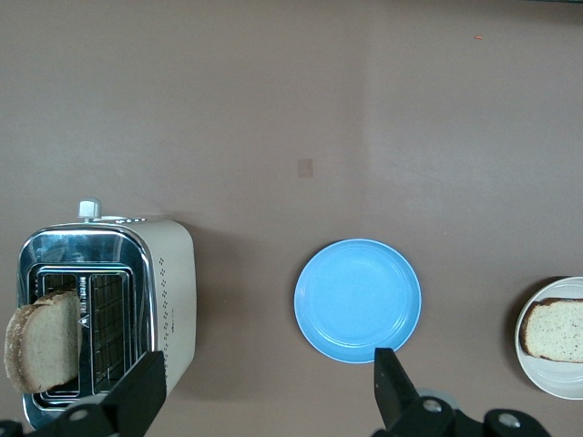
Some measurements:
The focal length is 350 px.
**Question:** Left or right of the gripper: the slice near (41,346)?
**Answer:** Left, that's it.

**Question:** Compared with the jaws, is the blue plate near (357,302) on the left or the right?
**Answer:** From what I can see, right.

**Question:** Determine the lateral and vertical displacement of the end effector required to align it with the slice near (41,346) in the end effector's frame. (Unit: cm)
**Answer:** Aligning the claw with the slice near (41,346) in the end effector's frame takes 25.7 cm to the left and 8.6 cm down.

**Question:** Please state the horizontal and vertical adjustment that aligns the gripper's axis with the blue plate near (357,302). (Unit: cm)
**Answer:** Move the gripper 11.1 cm to the right and 10.3 cm down.

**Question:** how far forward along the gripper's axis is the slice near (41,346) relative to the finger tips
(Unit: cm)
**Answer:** Close to 19.7 cm.

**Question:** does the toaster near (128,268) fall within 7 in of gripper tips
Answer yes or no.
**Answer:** No

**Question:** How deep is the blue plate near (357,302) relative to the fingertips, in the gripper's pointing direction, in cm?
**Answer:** About 39.7 cm, forward only.

